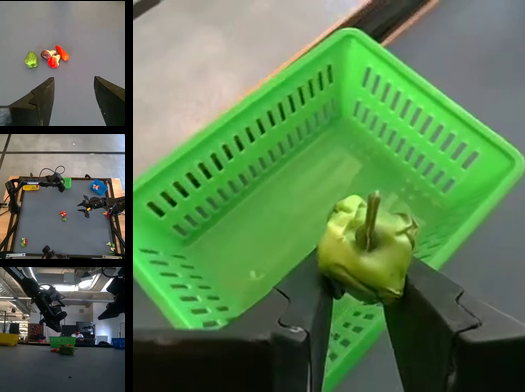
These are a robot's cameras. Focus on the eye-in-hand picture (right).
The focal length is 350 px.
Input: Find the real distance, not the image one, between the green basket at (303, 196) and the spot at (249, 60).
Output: I get 127.8 cm.
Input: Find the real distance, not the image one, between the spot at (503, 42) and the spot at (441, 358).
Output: I get 25.7 cm.
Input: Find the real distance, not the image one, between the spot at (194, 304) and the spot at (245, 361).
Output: I get 11.9 cm.
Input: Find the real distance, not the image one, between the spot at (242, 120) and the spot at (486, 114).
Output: I get 15.8 cm.
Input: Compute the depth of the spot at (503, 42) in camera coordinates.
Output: 25.2 cm.
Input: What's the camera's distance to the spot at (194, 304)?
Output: Close to 14.2 cm.
